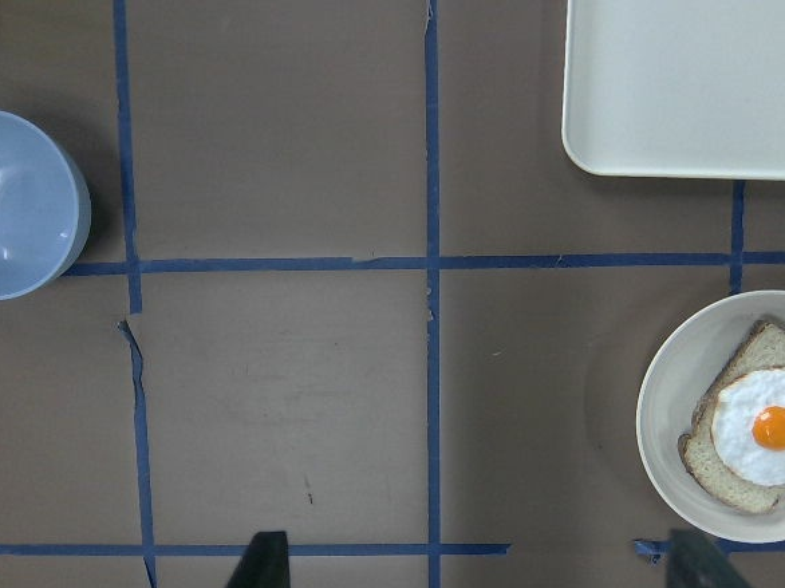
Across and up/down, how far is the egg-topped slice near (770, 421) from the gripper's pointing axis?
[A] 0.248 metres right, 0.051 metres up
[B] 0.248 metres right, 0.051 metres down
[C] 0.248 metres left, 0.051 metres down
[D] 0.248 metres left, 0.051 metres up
[B] 0.248 metres right, 0.051 metres down
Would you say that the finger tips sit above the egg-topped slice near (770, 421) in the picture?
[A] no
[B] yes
[A] no
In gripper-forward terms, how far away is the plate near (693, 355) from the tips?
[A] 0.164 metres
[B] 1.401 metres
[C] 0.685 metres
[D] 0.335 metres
[D] 0.335 metres
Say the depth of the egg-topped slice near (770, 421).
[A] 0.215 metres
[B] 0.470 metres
[B] 0.470 metres
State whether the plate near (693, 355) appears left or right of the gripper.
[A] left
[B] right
[B] right
